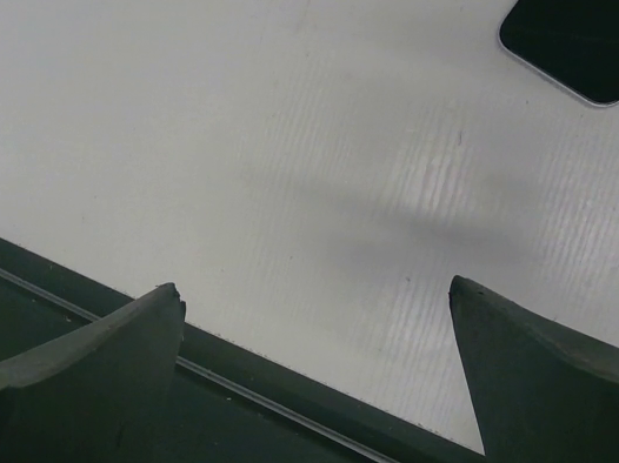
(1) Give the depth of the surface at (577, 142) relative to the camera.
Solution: 0.226 m.
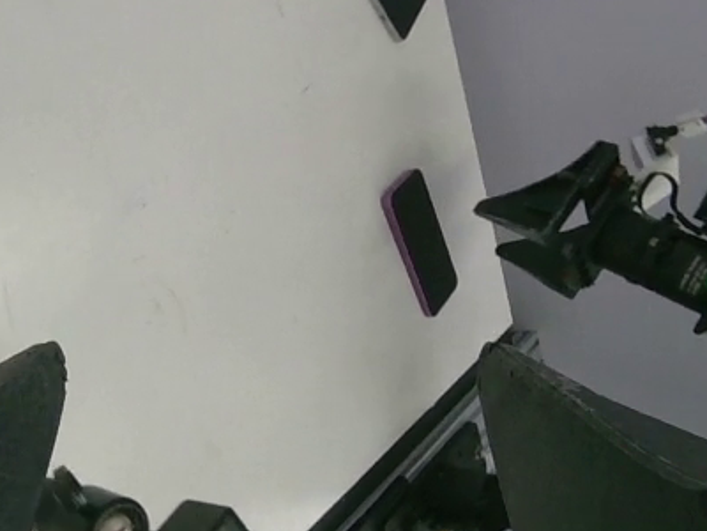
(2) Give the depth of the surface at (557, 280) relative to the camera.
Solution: 0.684 m.
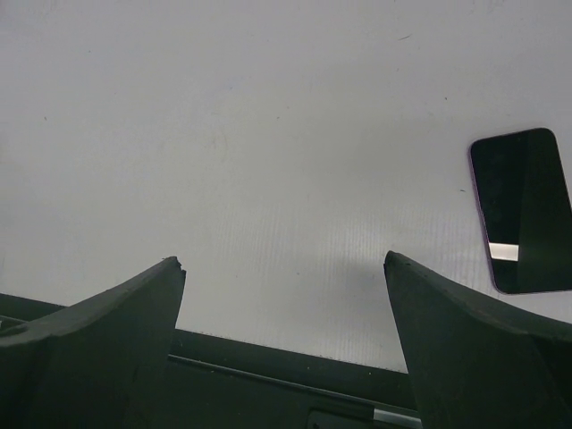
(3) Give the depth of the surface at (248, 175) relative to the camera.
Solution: 0.408 m.
